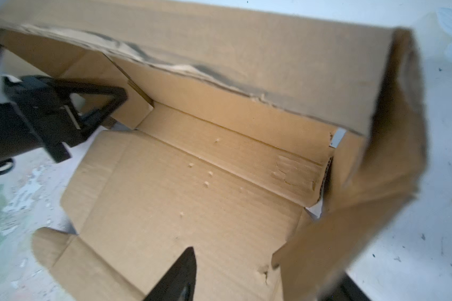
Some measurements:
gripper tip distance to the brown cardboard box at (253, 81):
8 cm
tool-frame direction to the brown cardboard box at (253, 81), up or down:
up
